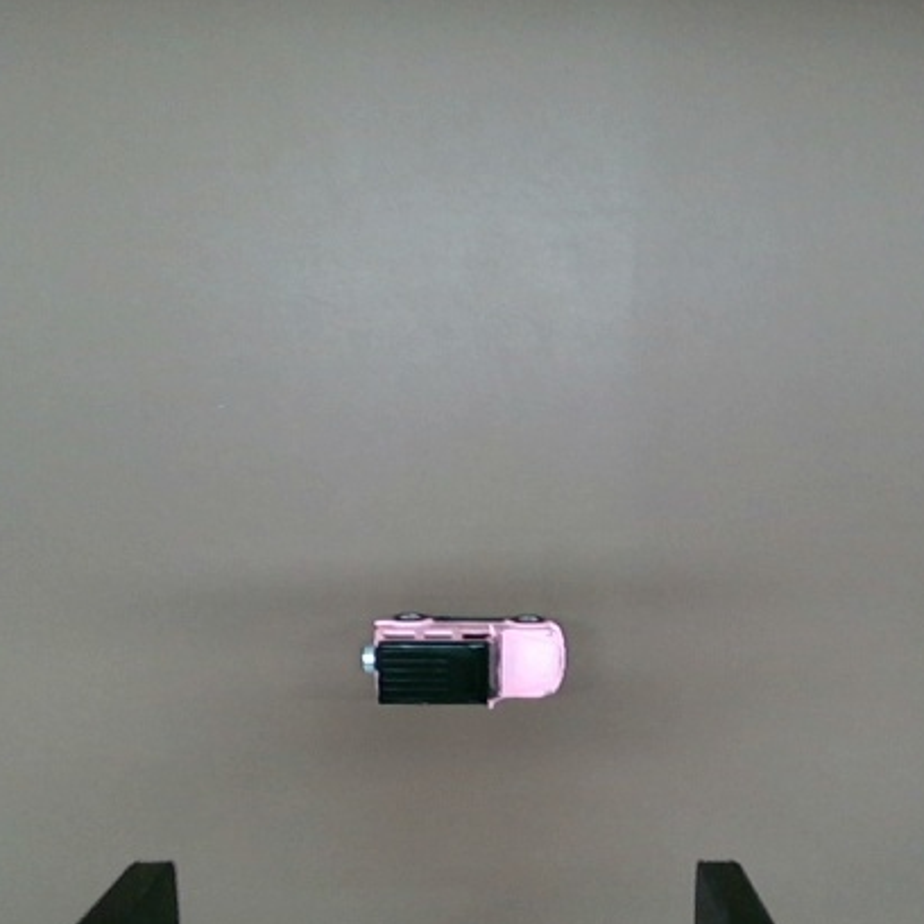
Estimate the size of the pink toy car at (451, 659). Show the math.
True size ≈ 13.1 cm
Edges: (363, 658), (564, 662)
Size in the image = √((564 − 363)² + (662 − 658)²) = 201 px
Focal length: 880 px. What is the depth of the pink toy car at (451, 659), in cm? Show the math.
Distance from the camera = focal length × true size ÷ size in the image = 880 × 13.1 ÷ 201 = 57.4 cm
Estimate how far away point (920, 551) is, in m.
0.595
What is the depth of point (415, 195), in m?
0.553
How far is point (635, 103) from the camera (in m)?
0.546
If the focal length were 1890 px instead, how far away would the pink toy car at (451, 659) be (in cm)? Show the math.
Distance from the camera = focal length × true size ÷ size in the image = 1890 × 13.1 ÷ 201 = 123.2 cm
